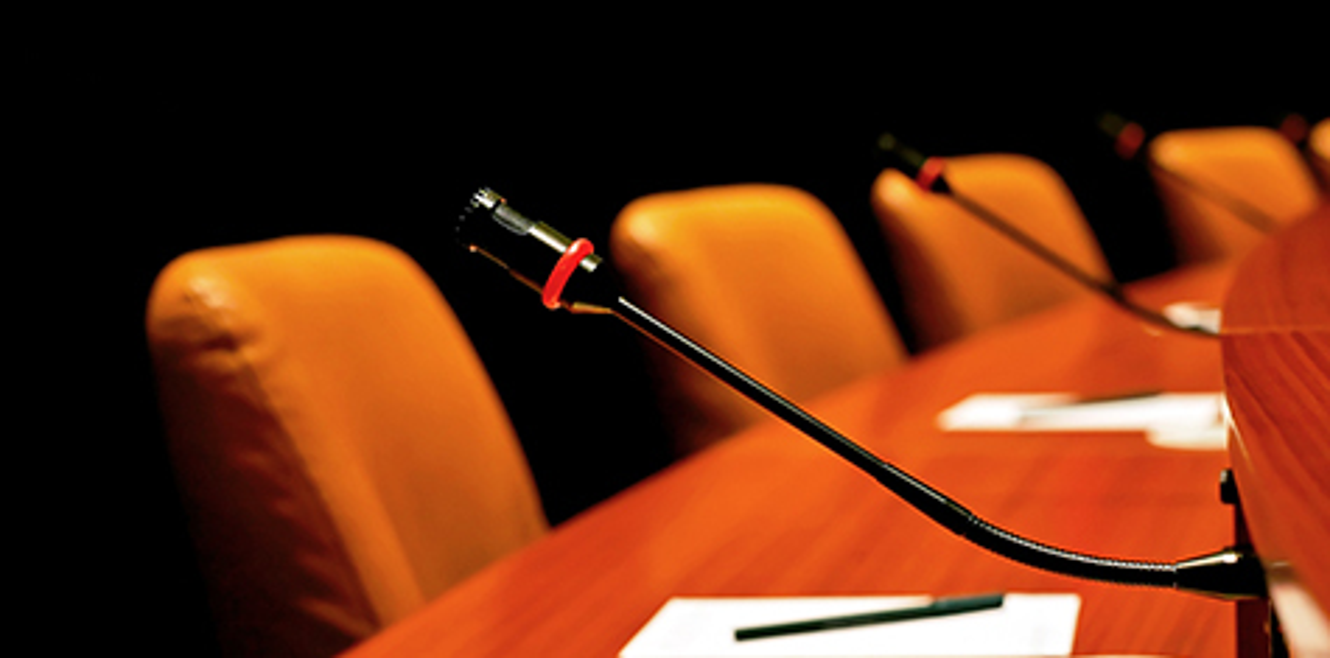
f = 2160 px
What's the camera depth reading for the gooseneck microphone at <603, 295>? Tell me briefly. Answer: From the lens, the gooseneck microphone at <603, 295> is about 96 centimetres away.
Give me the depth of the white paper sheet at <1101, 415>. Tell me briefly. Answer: Looking through the camera, the white paper sheet at <1101, 415> is about 152 centimetres away.
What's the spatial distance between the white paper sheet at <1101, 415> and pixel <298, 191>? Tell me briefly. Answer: From the white paper sheet at <1101, 415> to pixel <298, 191> it is 73 centimetres.
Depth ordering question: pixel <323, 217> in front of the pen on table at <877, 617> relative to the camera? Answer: no
